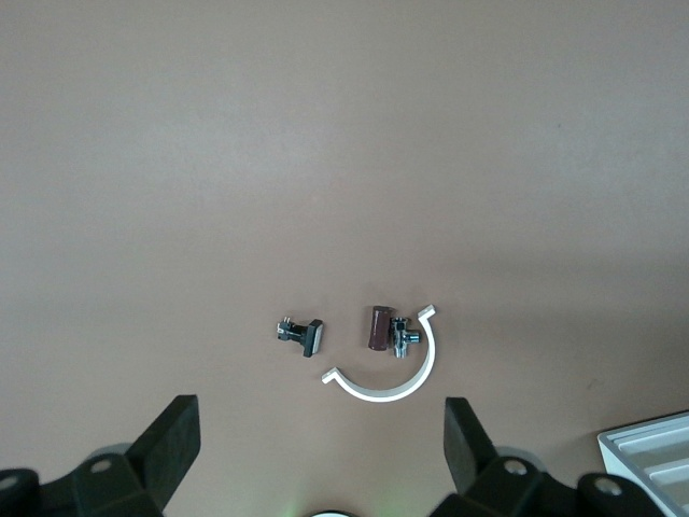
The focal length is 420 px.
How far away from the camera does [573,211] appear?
1.921 ft

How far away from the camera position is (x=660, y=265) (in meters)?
0.590

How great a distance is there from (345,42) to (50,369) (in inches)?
26.89

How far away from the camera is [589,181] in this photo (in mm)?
578

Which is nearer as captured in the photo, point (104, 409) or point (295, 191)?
point (295, 191)

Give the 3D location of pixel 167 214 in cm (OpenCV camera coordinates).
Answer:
(-26.9, -7.2, 62.0)

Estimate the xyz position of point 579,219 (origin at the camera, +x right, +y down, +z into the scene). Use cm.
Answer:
(32.8, -6.2, 58.7)

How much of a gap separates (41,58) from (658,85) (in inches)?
33.71

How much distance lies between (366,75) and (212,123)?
0.747 feet

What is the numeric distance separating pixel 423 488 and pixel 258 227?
48.8cm

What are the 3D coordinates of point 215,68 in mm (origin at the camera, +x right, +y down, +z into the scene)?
(-185, -273, 582)

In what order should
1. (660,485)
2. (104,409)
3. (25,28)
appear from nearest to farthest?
(660,485) → (25,28) → (104,409)

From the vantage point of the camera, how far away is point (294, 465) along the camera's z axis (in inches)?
26.50

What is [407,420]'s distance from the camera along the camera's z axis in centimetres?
64.9

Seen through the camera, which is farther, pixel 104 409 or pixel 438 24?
pixel 104 409

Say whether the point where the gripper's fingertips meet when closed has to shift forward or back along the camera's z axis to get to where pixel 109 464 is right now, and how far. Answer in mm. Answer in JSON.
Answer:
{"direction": "back", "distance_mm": 56}

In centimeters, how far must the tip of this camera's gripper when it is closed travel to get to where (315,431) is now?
53.9

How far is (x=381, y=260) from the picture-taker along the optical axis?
0.612m

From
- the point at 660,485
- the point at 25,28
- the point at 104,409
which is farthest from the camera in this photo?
the point at 104,409

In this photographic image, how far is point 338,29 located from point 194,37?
202 mm

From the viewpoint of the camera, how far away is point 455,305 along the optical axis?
24.25 inches

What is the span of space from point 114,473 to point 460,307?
21.86 inches

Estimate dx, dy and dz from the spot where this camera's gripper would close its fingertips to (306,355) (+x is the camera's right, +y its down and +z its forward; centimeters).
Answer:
(-5.0, 7.3, 44.6)

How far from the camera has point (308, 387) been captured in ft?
2.134

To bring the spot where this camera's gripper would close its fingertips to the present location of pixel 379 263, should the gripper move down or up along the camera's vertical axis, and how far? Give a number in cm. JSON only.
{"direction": "up", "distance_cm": 6.2}

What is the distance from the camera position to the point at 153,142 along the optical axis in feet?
1.982

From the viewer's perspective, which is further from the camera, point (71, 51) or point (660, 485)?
point (71, 51)
